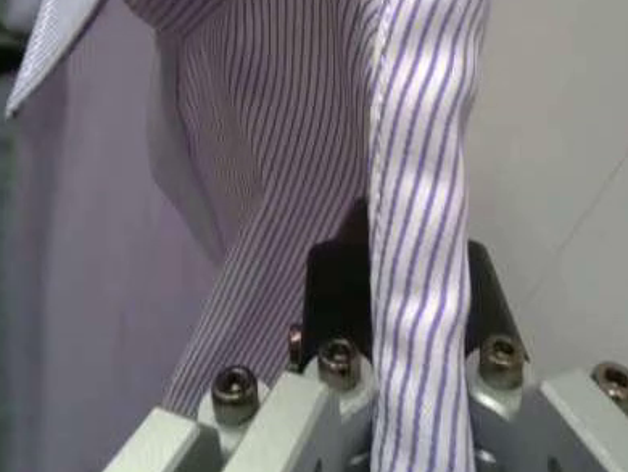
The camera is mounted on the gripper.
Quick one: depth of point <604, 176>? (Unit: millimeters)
Roughly 460 mm
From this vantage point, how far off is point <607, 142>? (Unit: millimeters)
Roughly 456 mm
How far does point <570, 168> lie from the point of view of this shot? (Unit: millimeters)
Roughly 488 mm
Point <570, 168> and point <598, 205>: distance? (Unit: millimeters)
Roughly 39 mm
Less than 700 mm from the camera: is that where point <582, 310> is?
Yes
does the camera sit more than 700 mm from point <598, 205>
No
